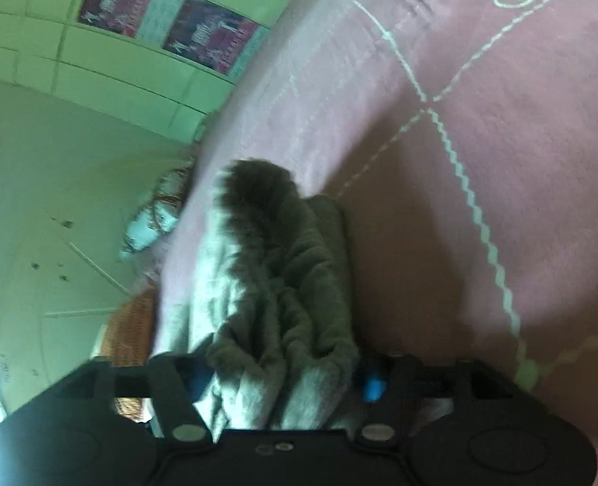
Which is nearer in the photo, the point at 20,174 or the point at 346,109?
the point at 346,109

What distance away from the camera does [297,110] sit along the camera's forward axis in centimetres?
39.4

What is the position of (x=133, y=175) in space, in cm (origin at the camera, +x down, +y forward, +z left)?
(-40.8, 165.8, 94.8)

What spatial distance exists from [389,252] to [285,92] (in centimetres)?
40.5

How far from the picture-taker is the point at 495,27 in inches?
5.35

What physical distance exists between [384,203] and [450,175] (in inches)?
1.86

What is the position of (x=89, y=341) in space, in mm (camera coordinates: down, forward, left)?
(397, 1087, 875)

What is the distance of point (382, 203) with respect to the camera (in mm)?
185

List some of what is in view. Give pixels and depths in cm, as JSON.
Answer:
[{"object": "patterned pillow", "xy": [147, 228], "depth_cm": 111.9}, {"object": "pants", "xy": [289, 275], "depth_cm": 14.1}]

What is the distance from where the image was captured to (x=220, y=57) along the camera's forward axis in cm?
161.5

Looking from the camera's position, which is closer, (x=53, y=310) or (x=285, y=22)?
(x=285, y=22)

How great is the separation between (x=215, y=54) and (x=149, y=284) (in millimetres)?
1381

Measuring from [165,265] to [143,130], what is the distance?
1393 millimetres

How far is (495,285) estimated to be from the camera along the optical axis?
105mm

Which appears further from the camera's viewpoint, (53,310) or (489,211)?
(53,310)

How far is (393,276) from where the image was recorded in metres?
0.16

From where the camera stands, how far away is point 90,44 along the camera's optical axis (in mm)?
1370

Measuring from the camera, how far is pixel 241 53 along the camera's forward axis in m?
1.60
